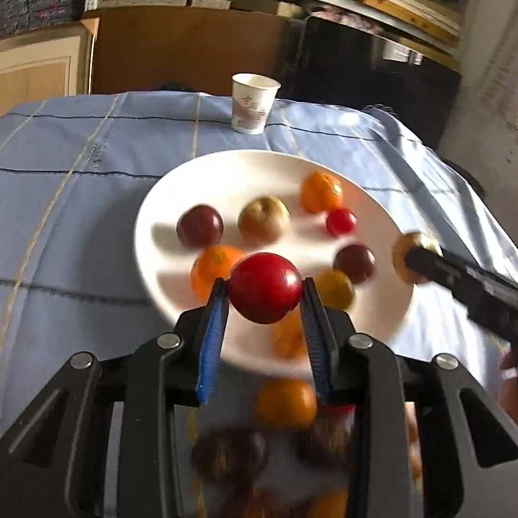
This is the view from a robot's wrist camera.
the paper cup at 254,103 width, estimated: 6.3 cm
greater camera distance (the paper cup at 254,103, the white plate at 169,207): The paper cup
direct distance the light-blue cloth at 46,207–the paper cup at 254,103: 31.8 cm
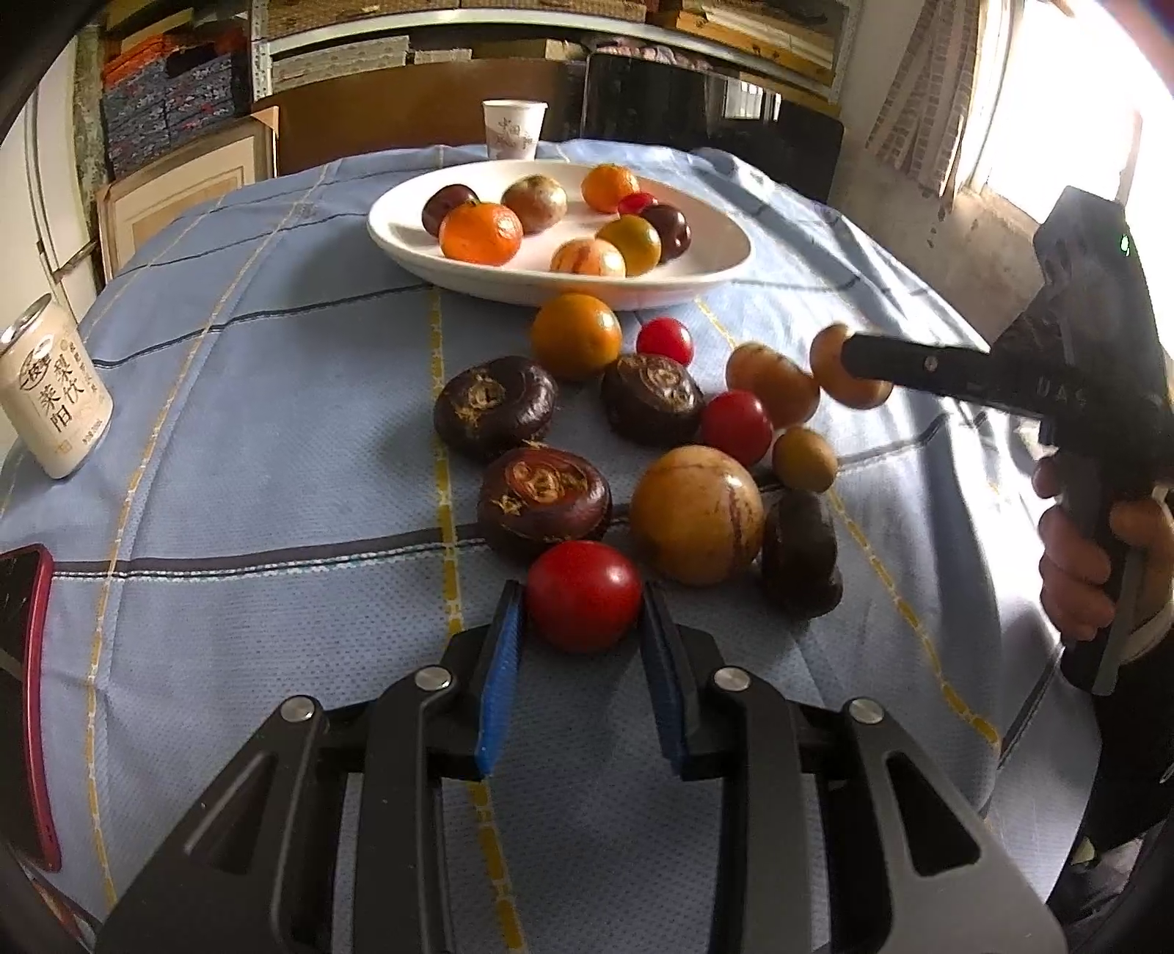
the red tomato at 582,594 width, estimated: 3.0 cm
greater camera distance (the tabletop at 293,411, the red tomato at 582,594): The tabletop
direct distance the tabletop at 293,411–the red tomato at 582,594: 15.4 cm
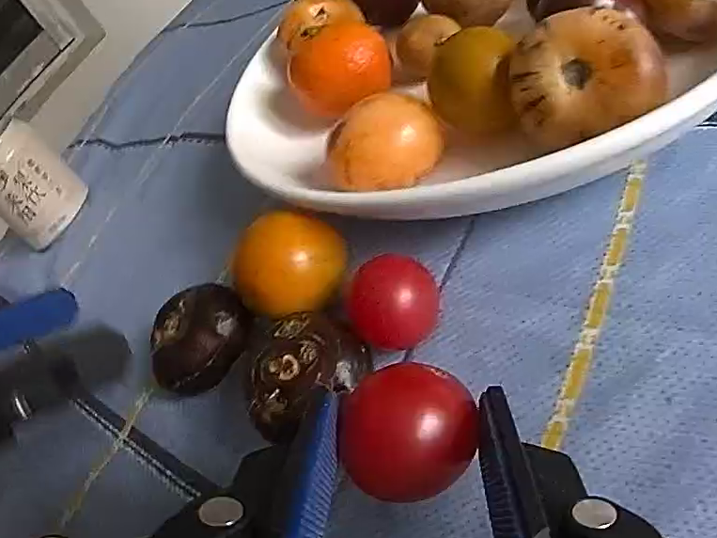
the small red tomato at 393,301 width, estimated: 2.8 cm
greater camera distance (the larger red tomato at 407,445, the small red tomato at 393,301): The small red tomato
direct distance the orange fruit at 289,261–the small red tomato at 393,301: 3.9 cm
